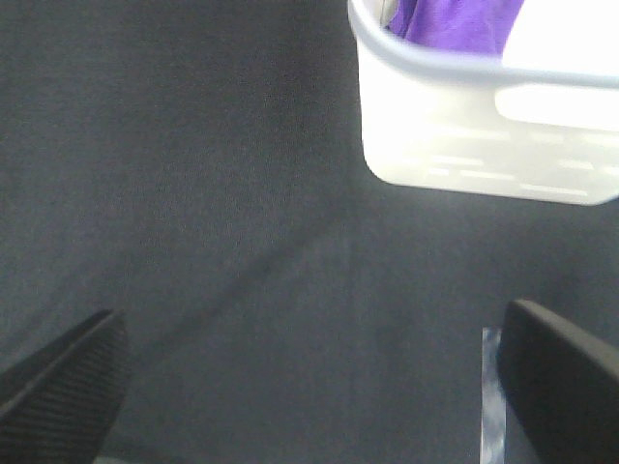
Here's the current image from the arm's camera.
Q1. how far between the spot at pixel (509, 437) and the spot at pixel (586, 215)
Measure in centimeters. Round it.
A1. 19 cm

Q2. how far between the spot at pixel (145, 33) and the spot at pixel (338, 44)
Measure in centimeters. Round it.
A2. 19 cm

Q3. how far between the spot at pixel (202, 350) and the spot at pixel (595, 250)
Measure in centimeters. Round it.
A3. 33 cm

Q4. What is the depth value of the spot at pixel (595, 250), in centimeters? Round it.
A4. 41 cm

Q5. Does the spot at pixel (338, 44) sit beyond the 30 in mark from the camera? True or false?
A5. false

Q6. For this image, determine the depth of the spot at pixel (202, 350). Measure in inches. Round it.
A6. 15 in

